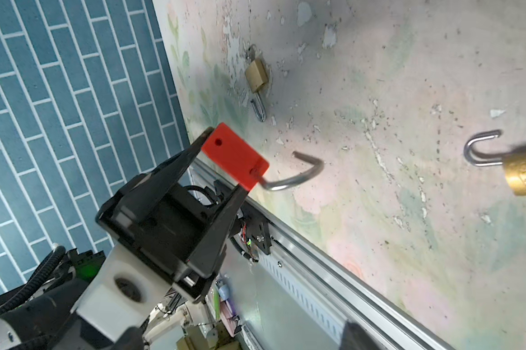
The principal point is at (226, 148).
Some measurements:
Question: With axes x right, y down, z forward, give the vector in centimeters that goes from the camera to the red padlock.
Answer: [-0.1, -0.6, 18.6]

